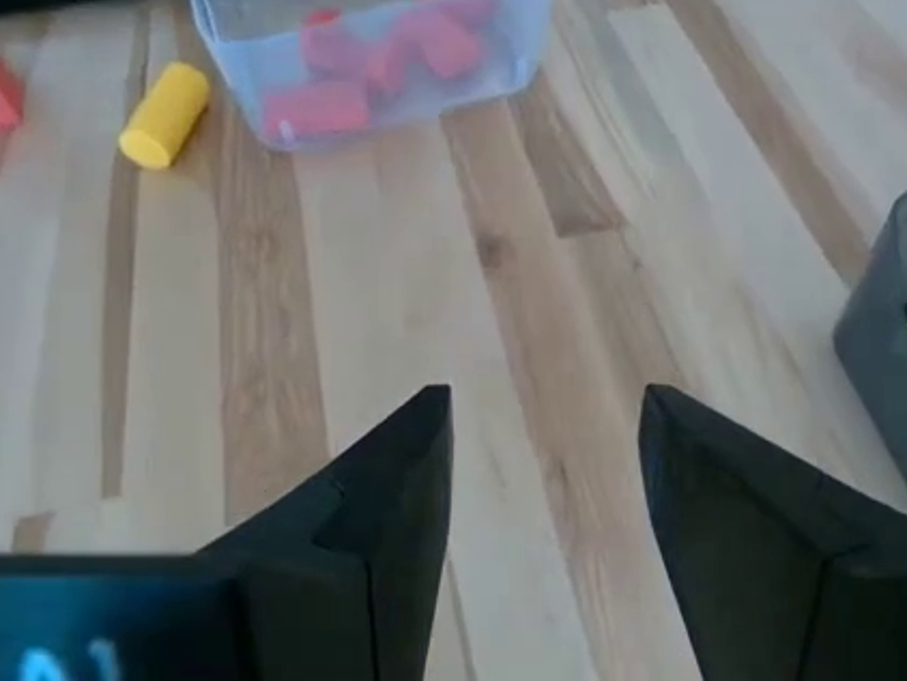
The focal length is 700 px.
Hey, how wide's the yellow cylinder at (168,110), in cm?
Roughly 3.0 cm.
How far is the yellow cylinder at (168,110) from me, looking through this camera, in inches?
About 15.7 in.
